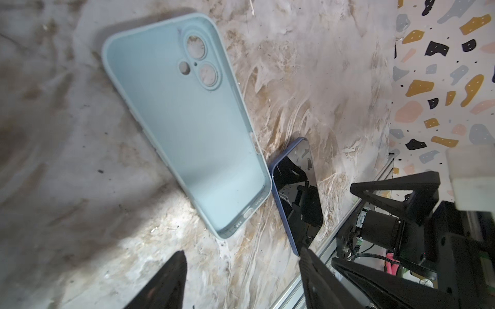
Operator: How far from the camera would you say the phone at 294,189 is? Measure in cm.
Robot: 20.9 cm.
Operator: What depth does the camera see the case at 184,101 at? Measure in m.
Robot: It's roughly 0.123 m from the lens.
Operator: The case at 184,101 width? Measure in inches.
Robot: Somewhere near 3.2 in.
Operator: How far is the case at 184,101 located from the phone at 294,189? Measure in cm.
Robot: They're about 15.2 cm apart.
